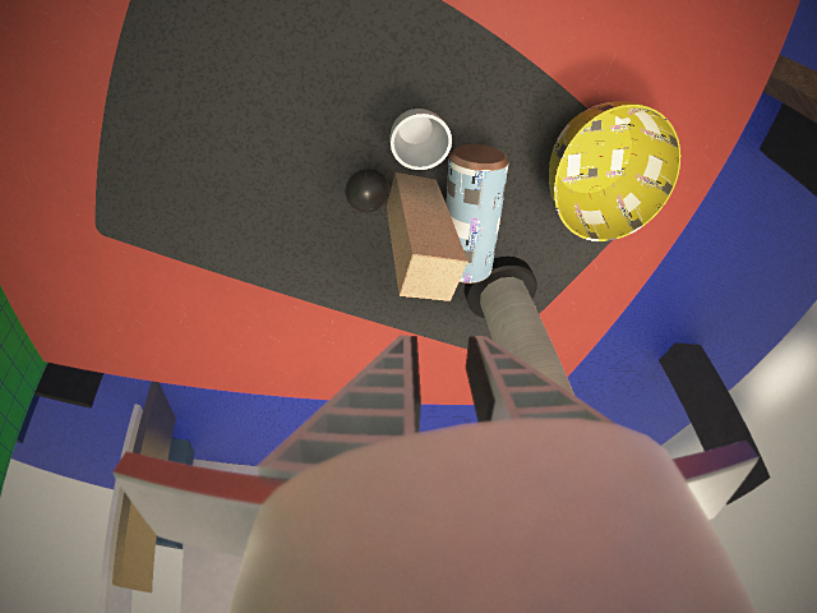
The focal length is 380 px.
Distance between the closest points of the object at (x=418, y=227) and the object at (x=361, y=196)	0.2 inches
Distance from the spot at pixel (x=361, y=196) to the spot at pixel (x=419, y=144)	2.8 inches
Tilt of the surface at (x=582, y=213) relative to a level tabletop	62°
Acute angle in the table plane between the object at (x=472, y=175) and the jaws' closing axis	88°
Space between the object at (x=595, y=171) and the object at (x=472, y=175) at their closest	1.5 inches
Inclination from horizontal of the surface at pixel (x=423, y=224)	90°
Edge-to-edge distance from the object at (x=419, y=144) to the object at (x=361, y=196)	1.0 inches
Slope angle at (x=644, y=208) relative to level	76°
